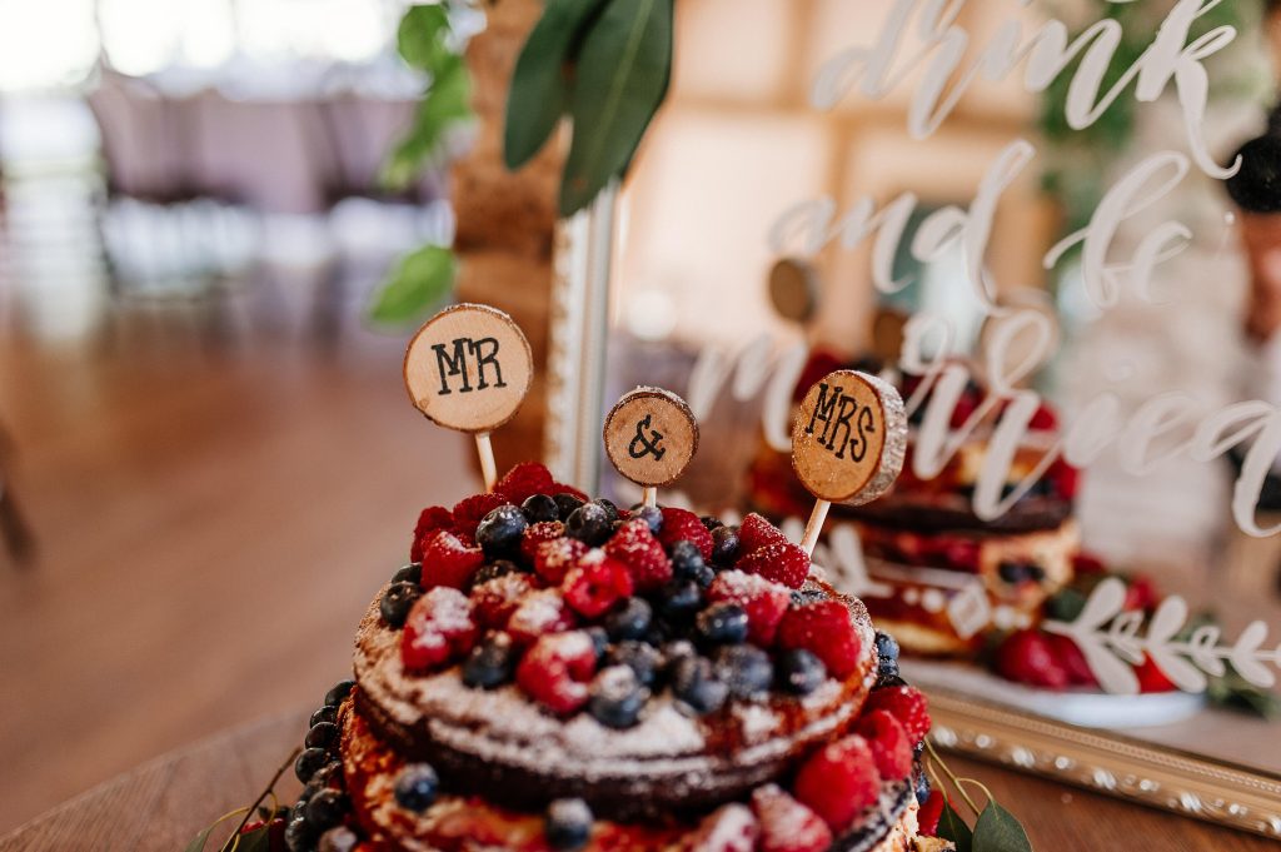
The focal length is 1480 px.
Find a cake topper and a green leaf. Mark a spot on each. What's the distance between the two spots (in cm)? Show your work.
Cake topper: pixel (470, 373), depth ≈ 46.3 cm
Green leaf: pixel (415, 285), depth ≈ 78.9 cm
Difference in the image plane ≈ 8.9 cm
Depth difference = 78.9 - 46.3 = 32.6 cm
Straight-line distance = √(difference in the image plane² + depth difference²) = √(8.9² + 32.6²) = 33.8 cm
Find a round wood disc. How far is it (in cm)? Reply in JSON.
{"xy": [850, 438], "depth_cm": 43.5}
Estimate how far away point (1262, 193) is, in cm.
54.3
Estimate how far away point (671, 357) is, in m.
0.735
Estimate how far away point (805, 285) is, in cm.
67.6
